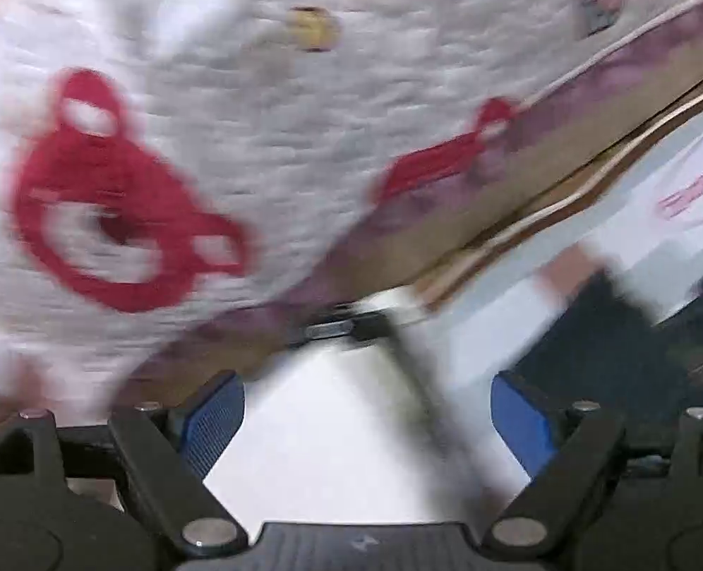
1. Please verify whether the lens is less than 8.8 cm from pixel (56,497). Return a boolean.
True
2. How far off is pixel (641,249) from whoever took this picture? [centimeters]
44.8 cm
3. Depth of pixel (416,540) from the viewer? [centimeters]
6.3 cm
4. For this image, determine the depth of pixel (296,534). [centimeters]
6.4 cm
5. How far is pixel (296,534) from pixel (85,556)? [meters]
0.028 m
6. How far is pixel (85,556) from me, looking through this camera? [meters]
0.054 m
